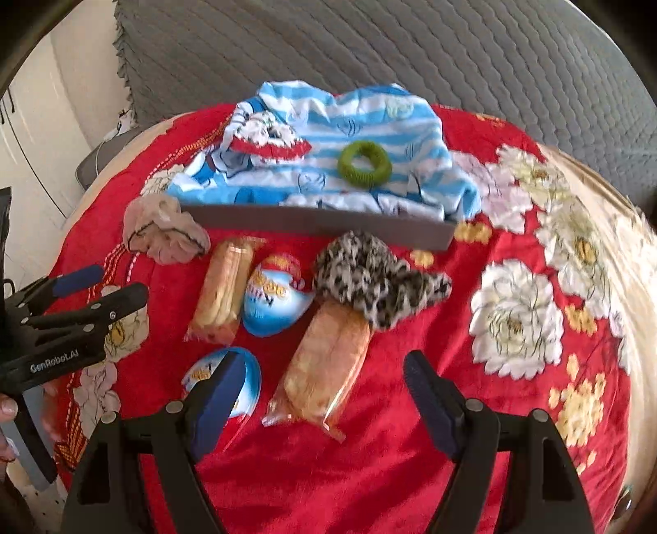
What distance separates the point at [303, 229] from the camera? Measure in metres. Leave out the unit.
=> 0.226
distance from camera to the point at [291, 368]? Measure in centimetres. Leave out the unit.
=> 15.5
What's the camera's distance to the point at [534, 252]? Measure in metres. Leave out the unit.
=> 0.189
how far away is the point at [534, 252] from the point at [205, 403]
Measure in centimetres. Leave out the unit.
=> 28.3
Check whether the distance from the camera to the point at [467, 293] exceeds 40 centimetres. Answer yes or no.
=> No.
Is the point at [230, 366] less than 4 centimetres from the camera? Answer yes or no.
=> No.
